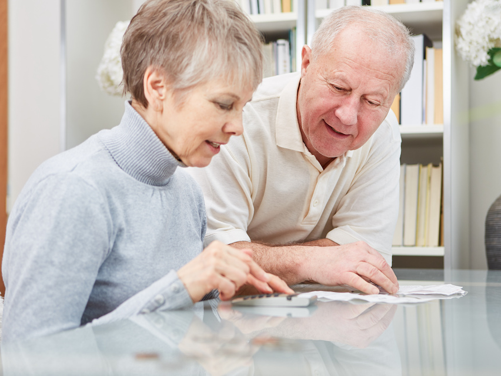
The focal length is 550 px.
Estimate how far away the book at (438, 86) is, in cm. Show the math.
Opposite edges: (438, 48), (438, 124)
Real size ≈ 28.1 cm
Size in pixels = 124 - 48 = 76 px
Distance = focal length * real size / size in pixels = 550 * 28.1 / 76 = 203.4 cm
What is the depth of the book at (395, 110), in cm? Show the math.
Opposite edges: (398, 93), (398, 123)
Real size ≈ 11.5 cm
Size in pixels = 123 - 93 = 30 px
Distance = focal length * real size / size in pixels = 550 * 11.5 / 30 = 210.8 cm
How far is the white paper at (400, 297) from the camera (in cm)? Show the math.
Opposite edges: (305, 296), (464, 290)
Real size ≈ 28.6 cm
Size in pixels = sqrt((464 - 305)^2 + (296 - 290)^2) = 159 px
Distance = focal length * real size / size in pixels = 550 * 28.6 / 159 = 98.9 cm
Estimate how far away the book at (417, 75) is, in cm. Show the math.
Opposite edges: (420, 34), (410, 125)
Real size ≈ 34.2 cm
Size in pixels = sqrt((420 - 410)^2 + (125 - 34)^2) = 92 px
Distance = focal length * real size / size in pixels = 550 * 34.2 / 92 = 204.5 cm
